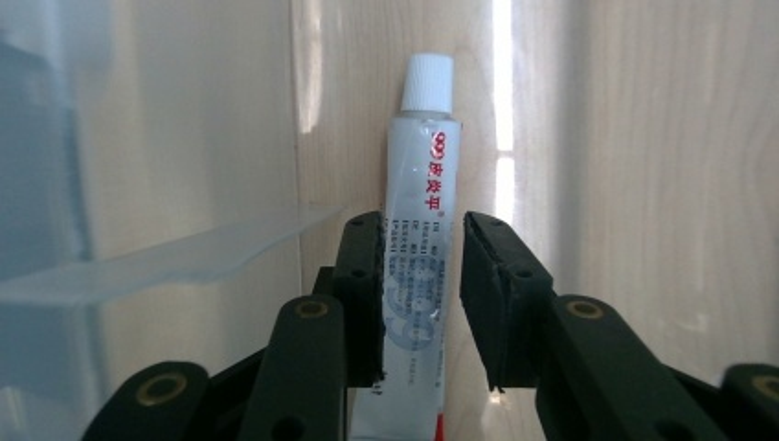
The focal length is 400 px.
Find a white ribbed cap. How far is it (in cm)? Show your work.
Position in the image: (430, 67)
Opposite edges: (426, 109), (430, 54)
Apparent size = sqrt((430 - 426)**2 + (109 - 54)**2) = 55 px
Actual size ~ 1.3 cm
Depth = focal length * actual size / apparent size = 400 * 1.3 / 55 = 9.5 cm
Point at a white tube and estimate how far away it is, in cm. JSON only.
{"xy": [399, 408], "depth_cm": 10.0}
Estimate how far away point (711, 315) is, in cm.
13.5
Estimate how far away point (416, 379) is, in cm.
9.8
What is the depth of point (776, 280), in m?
0.132
